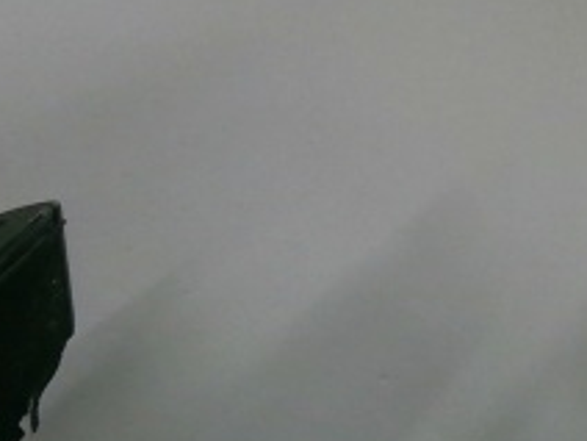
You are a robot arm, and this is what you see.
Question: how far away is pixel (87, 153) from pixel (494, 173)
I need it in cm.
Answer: Approx. 10.0 centimeters.

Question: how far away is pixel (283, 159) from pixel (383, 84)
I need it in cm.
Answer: Approx. 3.8 centimeters.

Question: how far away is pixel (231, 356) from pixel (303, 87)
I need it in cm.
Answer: Approx. 7.4 centimeters.

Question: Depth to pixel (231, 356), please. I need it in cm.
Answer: Approx. 12.1 centimeters.

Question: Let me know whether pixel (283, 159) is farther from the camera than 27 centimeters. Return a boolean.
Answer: False

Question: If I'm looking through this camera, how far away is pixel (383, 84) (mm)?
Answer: Approx. 161 millimeters.

